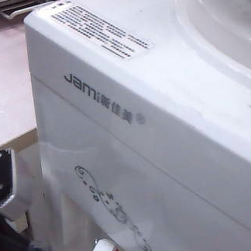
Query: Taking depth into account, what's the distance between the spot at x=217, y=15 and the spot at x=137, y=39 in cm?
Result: 5.2
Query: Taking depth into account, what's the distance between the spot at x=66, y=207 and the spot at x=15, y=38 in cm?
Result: 39.2
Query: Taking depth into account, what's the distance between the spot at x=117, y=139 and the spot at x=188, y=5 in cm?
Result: 11.0
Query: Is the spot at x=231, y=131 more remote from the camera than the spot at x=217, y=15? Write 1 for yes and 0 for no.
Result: 0
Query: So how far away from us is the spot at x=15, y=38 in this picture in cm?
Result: 62.6
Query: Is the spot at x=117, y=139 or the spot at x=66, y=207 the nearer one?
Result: spot at x=117, y=139
